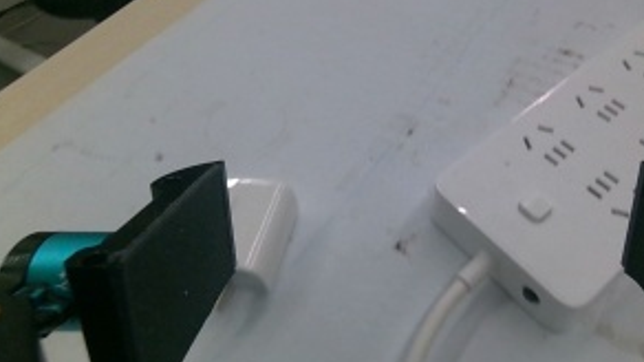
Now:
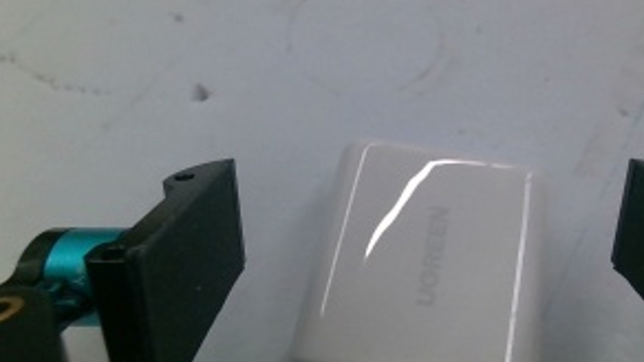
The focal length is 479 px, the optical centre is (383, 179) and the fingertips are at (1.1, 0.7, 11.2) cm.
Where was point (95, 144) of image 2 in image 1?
[105, 183]
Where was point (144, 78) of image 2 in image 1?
[132, 151]
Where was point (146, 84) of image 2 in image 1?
[133, 154]
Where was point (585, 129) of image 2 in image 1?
[348, 168]
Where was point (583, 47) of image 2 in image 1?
[359, 126]
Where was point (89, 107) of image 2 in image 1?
[103, 165]
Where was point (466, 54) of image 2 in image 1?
[295, 132]
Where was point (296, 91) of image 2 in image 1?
[205, 154]
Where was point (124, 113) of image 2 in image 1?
[121, 168]
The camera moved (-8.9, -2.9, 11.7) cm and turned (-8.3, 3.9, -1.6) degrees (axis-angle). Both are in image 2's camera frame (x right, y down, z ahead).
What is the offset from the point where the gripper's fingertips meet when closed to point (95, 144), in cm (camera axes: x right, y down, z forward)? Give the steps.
In image 1: (105, 183)
Lens distortion: small
With the camera's turn undone = (105, 183) rotated by (8.3, -3.9, 1.6) degrees = (57, 103)
Parallax in y = 103 - 144 = -41 px
Pixels from centre = 103 - 179 = -76 px
Depth = (focal length · move down - pixels from centre · move ahead) / parallax = (479 · (-2.9) - (-76) · 11.7) / (-41) = (-1389.1 - (-889.2)) / (-41) = -499.9 / (-41) = 12.2 cm
Right of the camera = (x - centre x) · depth / focal length = (95 - 383) · 12.2 / 479 = -7.3 cm
Down from the camera = (y - centre y) · depth / focal length = (144 - 179) · 12.2 / 479 = -0.9 cm
From the fingertips = (right, down, depth) - fingertips = (-7.3, -0.9, 12.2) - (1.1, 0.7, 11.2) = (-8.4, -1.6, 1.0) cm
Is that point where the fingertips would close? no
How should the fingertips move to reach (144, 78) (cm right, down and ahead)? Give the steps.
In image 1: (132, 151)
Lens distortion: small
With the camera's turn undone = (132, 151) rotated by (8.3, -3.9, 1.6) degrees = (85, 70)
Parallax in x = 85 - 144 = -59 px
Pixels from centre = 85 - 383 = -298 px
Depth = (focal length · move right - pixels from centre · move ahead) / parallax = (479 · (-8.9) - (-298) · 11.7) / (-59) = (-4263.1 - (-3486.6)) / (-59) = -776.5 / (-59) = 13.2 cm
Right of the camera = (x - centre x) · depth / focal length = (144 - 383) · 13.2 / 479 = -6.6 cm
Down from the camera = (y - centre y) · depth / focal length = (78 - 179) · 13.2 / 479 = -2.8 cm
From the fingertips = (right, down, depth) - fingertips = (-6.6, -2.8, 13.2) - (1.1, 0.7, 11.2) = (-7.7, -3.5, 2.0) cm
Is that point where the fingertips would close? no
